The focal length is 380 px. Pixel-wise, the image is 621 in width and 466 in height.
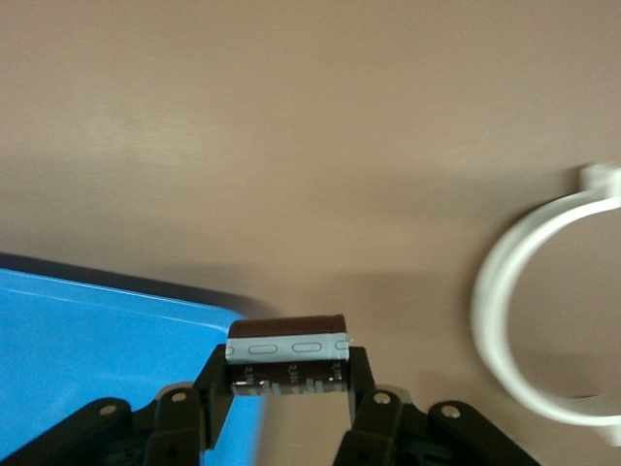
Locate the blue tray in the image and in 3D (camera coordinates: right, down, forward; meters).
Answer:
(97, 340), at (-0.158, 0.075, 0.272)

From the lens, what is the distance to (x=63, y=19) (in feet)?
0.778

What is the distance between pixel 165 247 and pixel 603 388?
0.339 m

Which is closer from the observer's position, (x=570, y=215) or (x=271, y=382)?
(x=271, y=382)

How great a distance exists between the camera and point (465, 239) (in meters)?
0.261

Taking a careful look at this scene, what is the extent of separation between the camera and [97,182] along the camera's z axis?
25.5 centimetres

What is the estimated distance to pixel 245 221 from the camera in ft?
0.851

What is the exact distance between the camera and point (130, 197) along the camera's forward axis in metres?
0.257

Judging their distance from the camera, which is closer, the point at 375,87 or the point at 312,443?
the point at 375,87

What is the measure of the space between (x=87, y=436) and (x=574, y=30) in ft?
1.060

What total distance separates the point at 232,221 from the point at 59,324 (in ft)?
0.486

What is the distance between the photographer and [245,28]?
0.238 m

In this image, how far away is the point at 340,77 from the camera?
243 millimetres

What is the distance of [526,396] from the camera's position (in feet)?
0.852

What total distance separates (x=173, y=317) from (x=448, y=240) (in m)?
0.192

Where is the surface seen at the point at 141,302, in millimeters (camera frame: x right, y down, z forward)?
(-110, 42, 239)

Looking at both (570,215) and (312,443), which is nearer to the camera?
(570,215)

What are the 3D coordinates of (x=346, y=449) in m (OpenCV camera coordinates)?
(0.008, 0.050, 0.087)

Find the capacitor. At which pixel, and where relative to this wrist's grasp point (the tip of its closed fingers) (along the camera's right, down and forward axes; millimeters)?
[288,352], offset (1, -20, -27)
